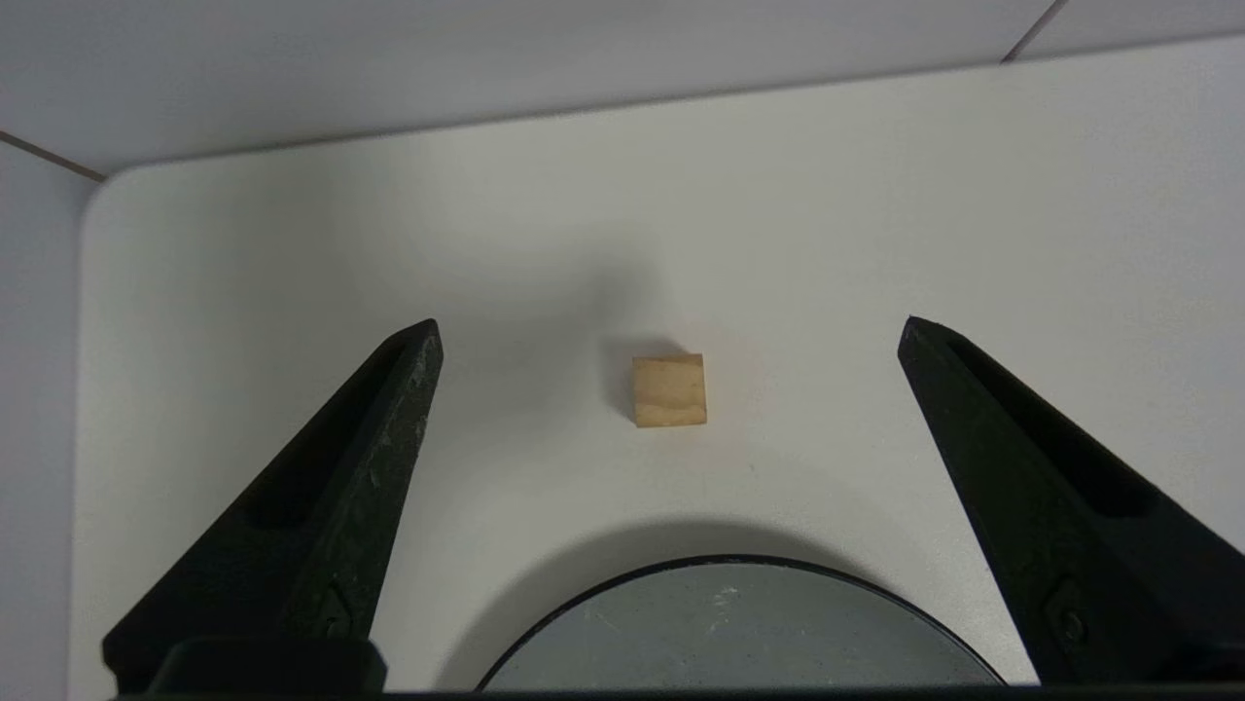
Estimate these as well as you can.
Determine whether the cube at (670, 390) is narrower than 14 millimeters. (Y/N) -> N
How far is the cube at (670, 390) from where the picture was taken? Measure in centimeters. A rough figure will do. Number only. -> 23
